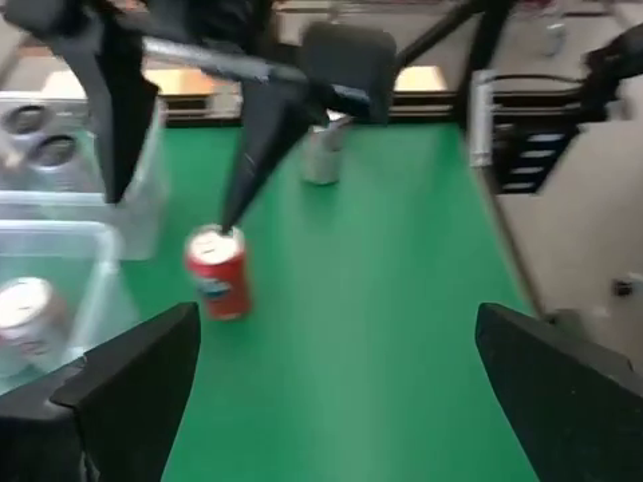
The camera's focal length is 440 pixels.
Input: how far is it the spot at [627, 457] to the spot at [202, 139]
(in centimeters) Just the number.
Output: 74.7
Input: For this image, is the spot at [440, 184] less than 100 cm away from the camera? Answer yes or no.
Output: yes
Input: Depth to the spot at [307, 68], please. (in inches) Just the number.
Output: 7.4
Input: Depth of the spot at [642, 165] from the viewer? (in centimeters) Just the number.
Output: 218.5
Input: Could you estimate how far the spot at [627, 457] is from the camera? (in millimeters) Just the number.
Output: 66
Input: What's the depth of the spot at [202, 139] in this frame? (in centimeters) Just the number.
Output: 73.9
